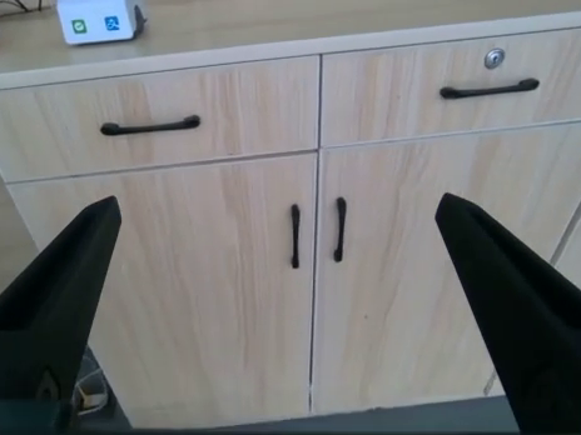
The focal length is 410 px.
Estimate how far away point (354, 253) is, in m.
0.63
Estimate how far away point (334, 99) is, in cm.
46.3
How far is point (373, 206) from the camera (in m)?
0.58
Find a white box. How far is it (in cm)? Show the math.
Location: (98, 20)
Edge pixels: (60, 22), (143, 22)
Span in the image = 143 - 60 = 83 px
Actual span ≈ 9.1 cm
Distance = focal length * actual span / span in the image = 410 * 9.1 / 83 = 45.0 cm
